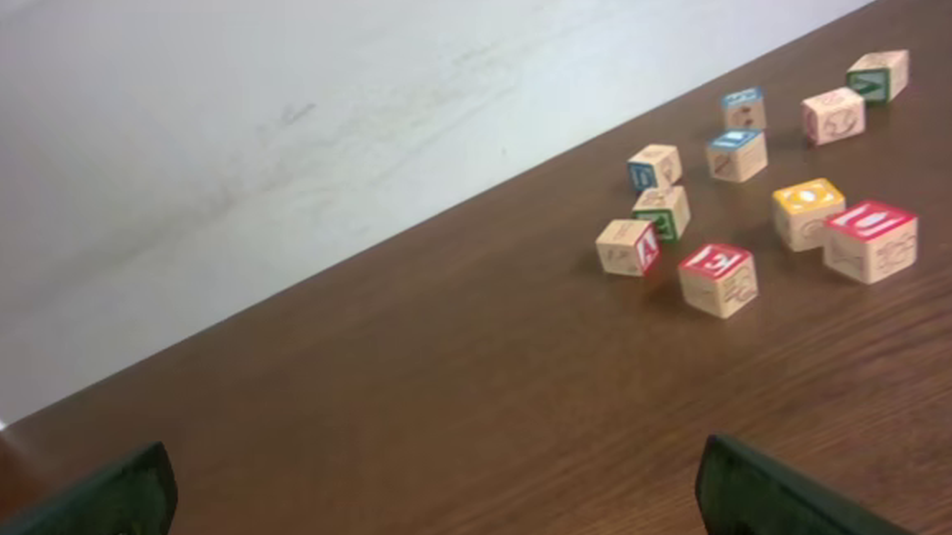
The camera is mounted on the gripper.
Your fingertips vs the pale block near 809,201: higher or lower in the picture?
lower
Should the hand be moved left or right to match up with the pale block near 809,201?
right
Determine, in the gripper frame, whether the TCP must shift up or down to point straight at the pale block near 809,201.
down
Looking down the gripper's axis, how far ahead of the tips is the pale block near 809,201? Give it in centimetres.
about 24 cm
